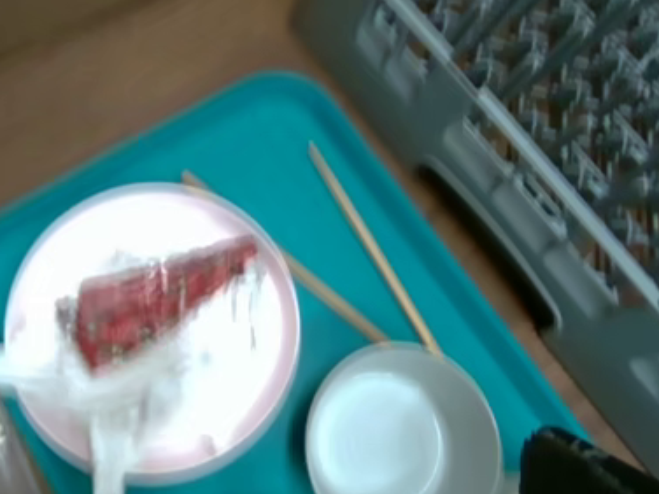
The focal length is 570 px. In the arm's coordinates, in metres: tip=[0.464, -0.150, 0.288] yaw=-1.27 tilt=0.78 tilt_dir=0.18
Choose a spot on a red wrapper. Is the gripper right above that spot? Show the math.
Red wrapper: pixel (139, 300)
Going straight down, the gripper lands at: (198, 439)
Offset right in the picture ≈ -0.041 m
Offset up in the picture ≈ 0.082 m
Picture right, in the arm's axes = (cos(yaw), sin(yaw)) = (cos(-1.27), sin(-1.27)) = (0.296, -0.955)
Picture up, in the arm's axes = (-sin(yaw), cos(yaw)) = (0.955, 0.296)
Move = offset right * picture right + offset up * picture up = -0.041 * (0.296, -0.955) + 0.082 * (0.955, 0.296) = (0.066, 0.063) m
Goal = tip + move = (0.464, -0.150) + (0.066, 0.063) = (0.530, -0.087) m
Length of the move = sqrt(0.066^2 + 0.063^2) = 0.091 m
Lined up (within 0.02 m)? 0.091 >= 0.02, so no
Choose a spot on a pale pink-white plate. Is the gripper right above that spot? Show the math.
Pale pink-white plate: pixel (142, 219)
Going straight down, the gripper lands at: (198, 439)
Offset right in the picture ≈ -0.043 m
Offset up in the picture ≈ 0.143 m
Picture right, in the arm's axes = (cos(yaw), sin(yaw)) = (cos(-1.27), sin(-1.27)) = (0.296, -0.955)
Picture up, in the arm's axes = (-sin(yaw), cos(yaw)) = (0.955, 0.296)
Move = offset right * picture right + offset up * picture up = -0.043 * (0.296, -0.955) + 0.143 * (0.955, 0.296) = (0.124, 0.083) m
Goal = tip + move = (0.464, -0.150) + (0.124, 0.083) = (0.588, -0.067) m
Length of the move = sqrt(0.124^2 + 0.083^2) = 0.149 m
Lined up (within 0.02 m)? 0.149 >= 0.02, so no
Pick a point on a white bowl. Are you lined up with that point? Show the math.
White bowl: pixel (400, 435)
Going straight down, the gripper lands at: (198, 439)
Offset right in the picture ≈ 0.133 m
Offset up in the picture ≈ 0.004 m
Picture right, in the arm's axes = (cos(yaw), sin(yaw)) = (cos(-1.27), sin(-1.27)) = (0.296, -0.955)
Picture up, in the arm's axes = (-sin(yaw), cos(yaw)) = (0.955, 0.296)
Move = offset right * picture right + offset up * picture up = 0.133 * (0.296, -0.955) + 0.004 * (0.955, 0.296) = (0.043, -0.126) m
Goal = tip + move = (0.464, -0.150) + (0.043, -0.126) = (0.507, -0.276) m
Length of the move = sqrt(0.043^2 + (-0.126)^2) = 0.133 m
Lined up (within 0.02 m)? 0.133 >= 0.02, so no
